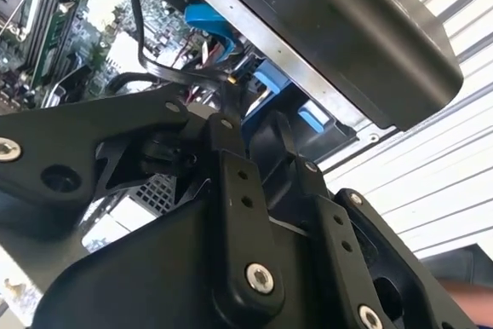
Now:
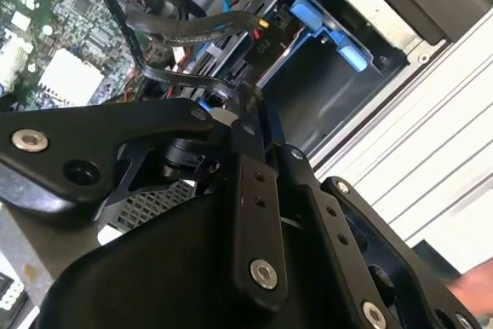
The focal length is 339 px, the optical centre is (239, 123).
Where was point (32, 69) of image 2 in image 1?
[103, 45]
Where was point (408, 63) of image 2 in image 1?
[357, 139]
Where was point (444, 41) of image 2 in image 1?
[395, 127]
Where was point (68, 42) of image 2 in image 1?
[128, 26]
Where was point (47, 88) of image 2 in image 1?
[113, 61]
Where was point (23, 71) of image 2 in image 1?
[97, 45]
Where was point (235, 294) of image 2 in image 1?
on the gripper
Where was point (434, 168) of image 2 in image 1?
[476, 187]
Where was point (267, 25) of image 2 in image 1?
[236, 81]
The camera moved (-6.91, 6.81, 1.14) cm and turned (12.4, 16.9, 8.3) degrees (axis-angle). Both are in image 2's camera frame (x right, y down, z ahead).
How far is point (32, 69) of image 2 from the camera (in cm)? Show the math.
Same point in image 1: (103, 45)
Lens distortion: small
Without the rotation = (103, 45) rotated by (-12.4, -16.9, -8.3) degrees = (-35, 144)
Disparity in y = 144 - 69 = 75 px
Pixels from centre = 144 - 123 = 21 px
Depth = (focal length × move down - pixels from centre × move ahead) / disparity = (339 × 6.81 - 21 × 1.14) / 75 = (2308.59 - 23.94) / 75 = 2284.65 / 75 = 30.5 cm
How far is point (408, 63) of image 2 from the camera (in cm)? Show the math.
Same point in image 1: (357, 139)
Lens distortion: small
Without the rotation = (357, 139) rotated by (-12.4, -16.9, -8.3) degrees = (261, 202)
Disparity in x = 261 - 408 = -147 px
Pixels from centre = 261 - 239 = 22 px
Depth = (focal length × move right - pixels from centre × move ahead) / disparity = (339 × (-6.91) - 22 × 1.14) / (-147) = (-2342.49 - 25.08) / (-147) = -2367.57 / (-147) = 16.1 cm
